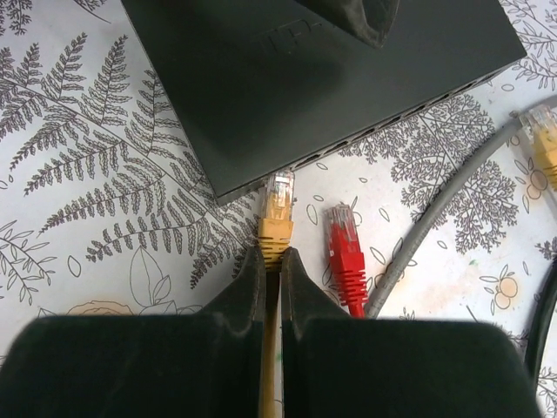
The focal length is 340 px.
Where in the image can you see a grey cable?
(426, 221)

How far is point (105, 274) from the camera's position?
0.474ft

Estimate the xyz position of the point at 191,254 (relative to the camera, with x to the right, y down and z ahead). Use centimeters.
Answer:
(-3.8, 1.8, 15.0)

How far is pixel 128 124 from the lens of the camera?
0.503ft

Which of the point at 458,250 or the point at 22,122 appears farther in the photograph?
the point at 458,250

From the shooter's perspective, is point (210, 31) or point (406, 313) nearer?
point (210, 31)

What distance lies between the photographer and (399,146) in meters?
0.17

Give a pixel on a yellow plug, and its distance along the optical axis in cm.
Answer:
(277,210), 14.2 cm

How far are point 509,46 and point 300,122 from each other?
10.7 centimetres

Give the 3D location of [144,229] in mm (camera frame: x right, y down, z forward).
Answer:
(-59, 7, 149)

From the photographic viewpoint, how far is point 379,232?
164 mm

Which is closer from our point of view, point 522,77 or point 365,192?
point 365,192

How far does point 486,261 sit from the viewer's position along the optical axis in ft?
0.56

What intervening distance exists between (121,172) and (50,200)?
3.1 cm

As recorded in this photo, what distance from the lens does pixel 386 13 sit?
110 mm

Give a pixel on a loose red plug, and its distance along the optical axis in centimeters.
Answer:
(347, 248), 14.8 centimeters

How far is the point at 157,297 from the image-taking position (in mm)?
146

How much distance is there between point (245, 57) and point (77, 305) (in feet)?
0.41

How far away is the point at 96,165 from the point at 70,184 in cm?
1.3

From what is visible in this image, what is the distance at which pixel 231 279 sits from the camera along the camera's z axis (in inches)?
5.96
